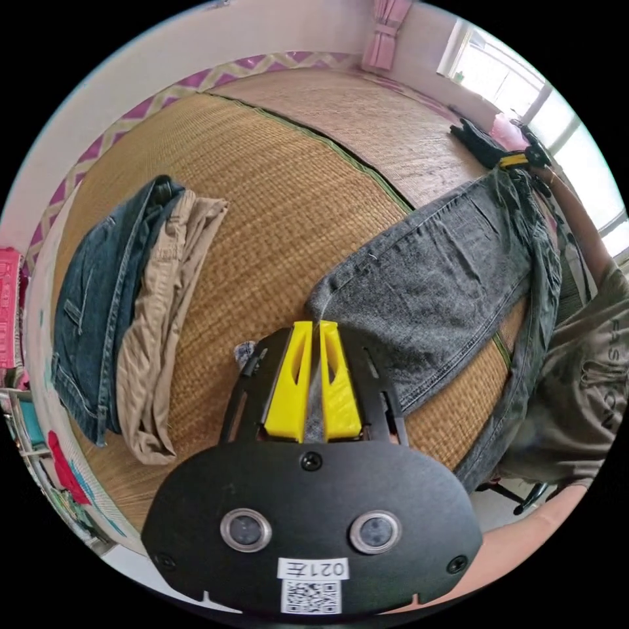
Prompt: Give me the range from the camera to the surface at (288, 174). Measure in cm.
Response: 29.0 centimetres

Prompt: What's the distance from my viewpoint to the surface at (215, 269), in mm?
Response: 251 millimetres

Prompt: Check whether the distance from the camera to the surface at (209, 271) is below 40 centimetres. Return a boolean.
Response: True

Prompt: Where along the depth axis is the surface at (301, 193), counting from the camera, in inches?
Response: 11.1 inches

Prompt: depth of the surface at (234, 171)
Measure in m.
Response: 0.288 metres

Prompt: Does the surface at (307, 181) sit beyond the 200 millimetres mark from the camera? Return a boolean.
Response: True

